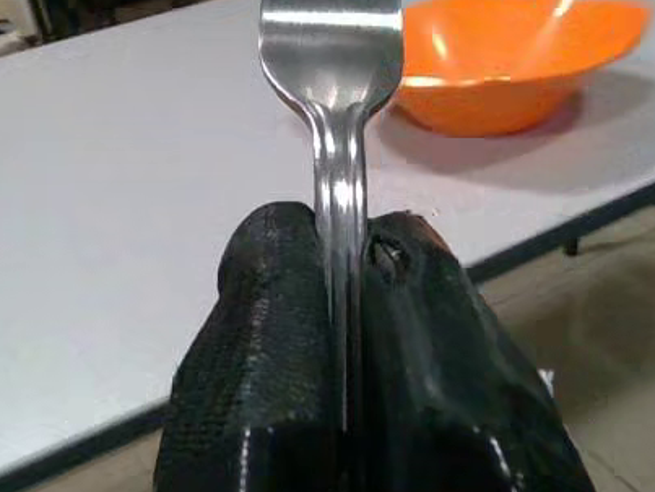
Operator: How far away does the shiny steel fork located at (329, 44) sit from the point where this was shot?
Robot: 11.1cm
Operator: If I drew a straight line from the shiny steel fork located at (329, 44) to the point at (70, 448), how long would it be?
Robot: 22.0cm
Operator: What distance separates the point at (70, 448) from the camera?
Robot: 26.6cm
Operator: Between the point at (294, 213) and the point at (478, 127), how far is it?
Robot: 34.2cm
